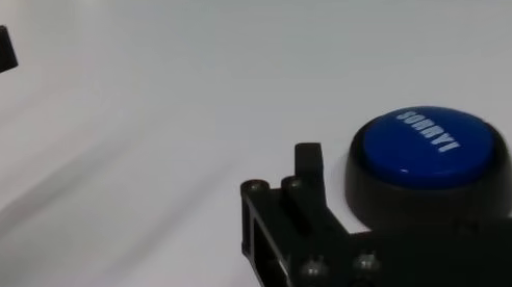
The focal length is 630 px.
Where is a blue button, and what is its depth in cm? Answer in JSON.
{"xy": [417, 148], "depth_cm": 30.5}
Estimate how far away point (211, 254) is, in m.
0.314
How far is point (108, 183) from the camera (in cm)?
38.3
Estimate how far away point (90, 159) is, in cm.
41.0
